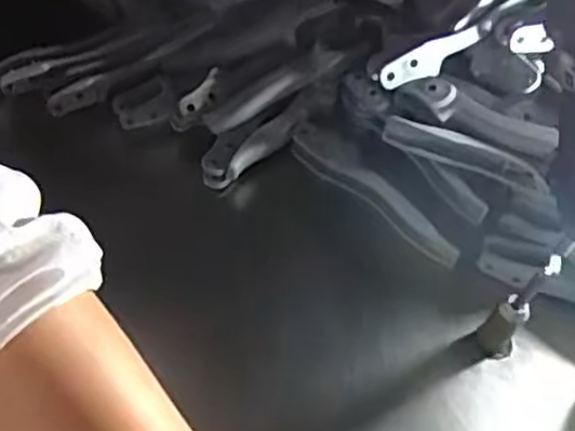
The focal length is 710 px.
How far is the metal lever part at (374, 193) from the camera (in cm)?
44.4
